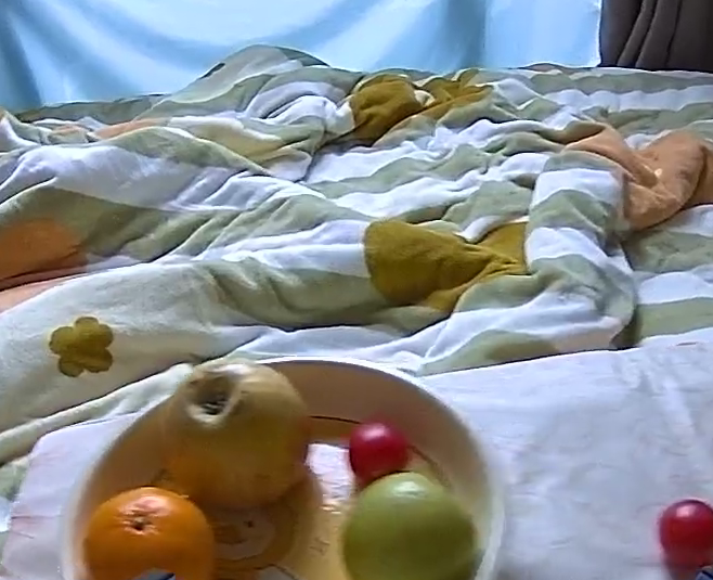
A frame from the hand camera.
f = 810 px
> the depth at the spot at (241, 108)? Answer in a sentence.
Seen from the camera, the spot at (241, 108) lies at a depth of 48.1 inches.
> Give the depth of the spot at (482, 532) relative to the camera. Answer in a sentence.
The spot at (482, 532) sits 12.6 inches from the camera.
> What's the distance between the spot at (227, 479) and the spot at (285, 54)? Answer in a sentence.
From the spot at (227, 479) to the spot at (285, 54) it is 44.7 inches.
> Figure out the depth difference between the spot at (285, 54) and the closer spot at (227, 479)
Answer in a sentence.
The camera's distance to the spot at (285, 54) is greater than its distance to the spot at (227, 479) by 40.1 inches.
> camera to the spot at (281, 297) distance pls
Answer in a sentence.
Along the camera's viewing axis, the spot at (281, 297) is 31.8 inches out.
